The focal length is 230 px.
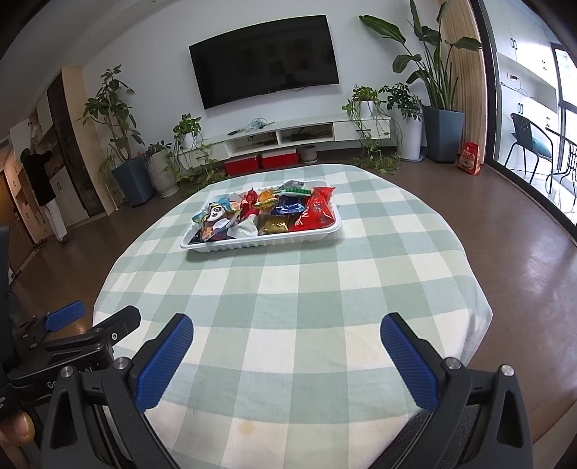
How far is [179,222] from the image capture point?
513 mm

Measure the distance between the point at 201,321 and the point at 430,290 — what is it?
0.295 m

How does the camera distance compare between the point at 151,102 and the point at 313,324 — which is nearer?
the point at 313,324

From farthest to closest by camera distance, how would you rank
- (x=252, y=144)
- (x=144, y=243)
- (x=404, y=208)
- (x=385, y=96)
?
1. (x=252, y=144)
2. (x=385, y=96)
3. (x=144, y=243)
4. (x=404, y=208)

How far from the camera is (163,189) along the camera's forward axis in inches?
83.87

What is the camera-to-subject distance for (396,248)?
1.030ft

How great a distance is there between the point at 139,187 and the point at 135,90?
116.7 centimetres

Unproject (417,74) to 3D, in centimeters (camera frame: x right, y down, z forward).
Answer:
(118.8, -151.2, 147.8)

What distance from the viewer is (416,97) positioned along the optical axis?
5.133 ft

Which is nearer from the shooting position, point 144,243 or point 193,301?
point 193,301

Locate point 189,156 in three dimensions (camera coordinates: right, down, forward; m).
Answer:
(-0.952, -0.777, 1.986)

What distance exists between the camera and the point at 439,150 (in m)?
1.722

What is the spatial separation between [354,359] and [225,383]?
0.440 ft

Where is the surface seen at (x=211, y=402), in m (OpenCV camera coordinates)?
(-0.077, 0.165, 0.172)

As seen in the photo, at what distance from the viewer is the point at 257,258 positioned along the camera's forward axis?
348 millimetres

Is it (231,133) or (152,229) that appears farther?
(231,133)

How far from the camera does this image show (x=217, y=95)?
1.872 meters

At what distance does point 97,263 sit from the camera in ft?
4.738

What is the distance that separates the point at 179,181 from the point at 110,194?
45.35 inches

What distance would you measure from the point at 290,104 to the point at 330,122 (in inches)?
19.78

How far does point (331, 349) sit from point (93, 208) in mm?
3506

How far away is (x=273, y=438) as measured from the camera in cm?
13.8

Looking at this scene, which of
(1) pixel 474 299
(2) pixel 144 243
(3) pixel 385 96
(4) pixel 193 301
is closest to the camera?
(1) pixel 474 299
